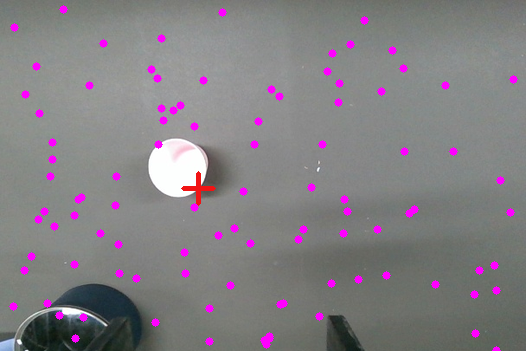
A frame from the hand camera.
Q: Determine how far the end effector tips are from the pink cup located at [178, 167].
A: 14.8 inches
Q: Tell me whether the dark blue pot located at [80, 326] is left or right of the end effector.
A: Left
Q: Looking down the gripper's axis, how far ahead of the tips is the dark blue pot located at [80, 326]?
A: 13.0 inches
